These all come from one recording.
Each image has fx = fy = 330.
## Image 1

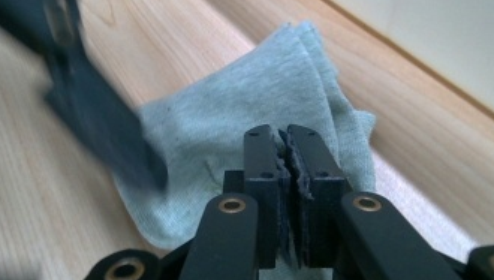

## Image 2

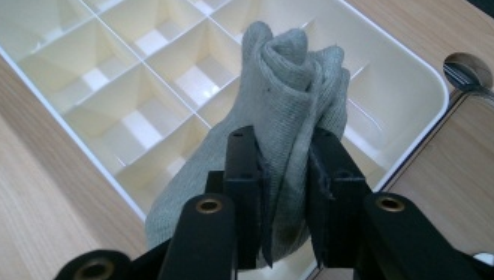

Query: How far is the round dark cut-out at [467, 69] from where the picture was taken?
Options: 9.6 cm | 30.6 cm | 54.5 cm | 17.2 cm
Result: 30.6 cm
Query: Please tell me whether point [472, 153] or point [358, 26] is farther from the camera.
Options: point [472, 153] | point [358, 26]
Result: point [472, 153]
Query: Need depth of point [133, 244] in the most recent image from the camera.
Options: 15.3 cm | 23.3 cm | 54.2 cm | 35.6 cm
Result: 23.3 cm
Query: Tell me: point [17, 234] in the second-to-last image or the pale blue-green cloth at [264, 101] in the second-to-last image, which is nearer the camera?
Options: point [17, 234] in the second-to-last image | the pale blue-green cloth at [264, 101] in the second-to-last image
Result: the pale blue-green cloth at [264, 101] in the second-to-last image
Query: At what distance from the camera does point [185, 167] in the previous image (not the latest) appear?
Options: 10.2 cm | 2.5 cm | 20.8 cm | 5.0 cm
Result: 10.2 cm
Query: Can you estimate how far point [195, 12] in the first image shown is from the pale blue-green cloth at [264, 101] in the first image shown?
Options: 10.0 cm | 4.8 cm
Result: 10.0 cm
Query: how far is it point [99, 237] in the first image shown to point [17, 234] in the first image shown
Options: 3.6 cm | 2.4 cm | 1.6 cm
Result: 3.6 cm
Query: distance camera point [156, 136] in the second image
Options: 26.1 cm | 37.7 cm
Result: 26.1 cm
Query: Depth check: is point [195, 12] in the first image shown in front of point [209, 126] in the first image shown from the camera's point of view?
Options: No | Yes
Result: No
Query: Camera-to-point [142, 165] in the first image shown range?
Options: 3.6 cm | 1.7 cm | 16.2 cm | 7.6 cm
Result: 7.6 cm
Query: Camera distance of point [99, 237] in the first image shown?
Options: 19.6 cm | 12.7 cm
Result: 12.7 cm
